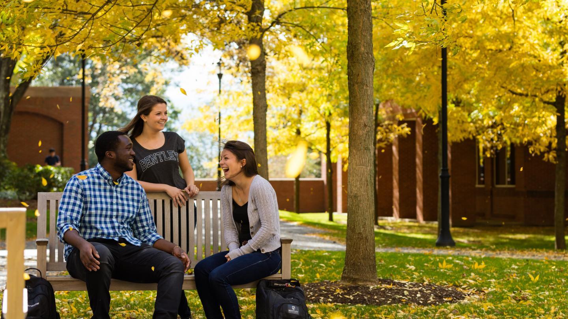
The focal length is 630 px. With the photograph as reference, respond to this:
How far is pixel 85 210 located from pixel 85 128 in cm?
1857

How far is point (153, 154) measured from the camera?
5352mm

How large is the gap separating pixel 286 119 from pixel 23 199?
36.7ft

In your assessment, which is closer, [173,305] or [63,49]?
[173,305]

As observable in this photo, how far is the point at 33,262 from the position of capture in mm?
9492

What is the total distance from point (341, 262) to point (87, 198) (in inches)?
225

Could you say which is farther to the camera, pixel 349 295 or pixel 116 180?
pixel 349 295

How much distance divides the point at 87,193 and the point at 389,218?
23.6 metres

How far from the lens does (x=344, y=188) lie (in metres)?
33.5

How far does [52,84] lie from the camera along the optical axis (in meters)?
51.1

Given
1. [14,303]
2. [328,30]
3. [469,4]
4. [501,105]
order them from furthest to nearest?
[501,105]
[328,30]
[469,4]
[14,303]

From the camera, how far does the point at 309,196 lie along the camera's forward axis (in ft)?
118

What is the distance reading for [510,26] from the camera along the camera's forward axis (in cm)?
1240

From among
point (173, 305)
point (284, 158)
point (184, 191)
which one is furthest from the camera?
point (284, 158)

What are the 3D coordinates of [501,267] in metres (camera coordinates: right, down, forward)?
(3.14, 1.56, 9.03)

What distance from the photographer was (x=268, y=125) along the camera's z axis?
27547mm

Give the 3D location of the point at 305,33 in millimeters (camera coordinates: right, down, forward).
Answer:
(389, -2330, 11531)

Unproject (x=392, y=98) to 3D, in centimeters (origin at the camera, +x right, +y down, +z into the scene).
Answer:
(318, -179, 1838)

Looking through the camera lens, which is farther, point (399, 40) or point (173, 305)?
point (399, 40)

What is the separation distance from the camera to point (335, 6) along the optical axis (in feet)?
41.6

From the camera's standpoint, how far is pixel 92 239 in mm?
4621

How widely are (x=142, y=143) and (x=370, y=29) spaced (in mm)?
2929

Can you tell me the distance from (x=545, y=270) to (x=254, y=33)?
17.9ft
